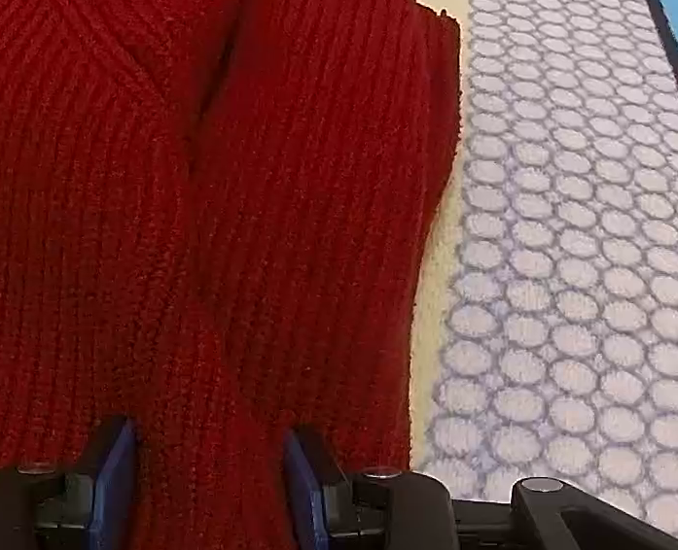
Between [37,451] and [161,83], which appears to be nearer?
[37,451]

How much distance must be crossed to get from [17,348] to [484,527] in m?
0.109

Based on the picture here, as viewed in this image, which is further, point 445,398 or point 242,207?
point 445,398

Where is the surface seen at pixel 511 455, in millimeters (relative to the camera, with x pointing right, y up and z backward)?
(53, -54, -213)

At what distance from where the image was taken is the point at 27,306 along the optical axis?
0.157m

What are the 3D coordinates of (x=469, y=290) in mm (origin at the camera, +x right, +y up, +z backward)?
(45, -5, -248)

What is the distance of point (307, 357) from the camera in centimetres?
16.3

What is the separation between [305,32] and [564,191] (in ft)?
0.392

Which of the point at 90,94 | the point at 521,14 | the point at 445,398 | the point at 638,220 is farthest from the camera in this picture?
the point at 521,14

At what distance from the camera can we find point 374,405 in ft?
0.513

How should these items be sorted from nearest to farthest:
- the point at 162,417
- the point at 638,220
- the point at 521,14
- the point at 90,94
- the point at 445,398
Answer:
the point at 162,417 → the point at 90,94 → the point at 445,398 → the point at 638,220 → the point at 521,14

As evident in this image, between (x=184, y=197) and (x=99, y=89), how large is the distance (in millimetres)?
41

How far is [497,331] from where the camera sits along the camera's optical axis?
0.781 ft

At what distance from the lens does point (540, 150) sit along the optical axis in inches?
11.40

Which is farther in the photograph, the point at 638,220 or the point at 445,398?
the point at 638,220

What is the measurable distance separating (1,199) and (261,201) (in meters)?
0.067

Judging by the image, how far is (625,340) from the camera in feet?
0.781

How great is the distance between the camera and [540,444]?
0.706ft

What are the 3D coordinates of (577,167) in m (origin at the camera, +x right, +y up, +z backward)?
(0.098, 0.043, -0.285)

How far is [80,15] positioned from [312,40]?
2.90 inches

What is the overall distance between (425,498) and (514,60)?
278 mm

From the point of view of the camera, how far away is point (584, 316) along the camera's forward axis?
0.243 meters

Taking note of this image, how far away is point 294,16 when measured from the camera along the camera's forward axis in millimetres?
231
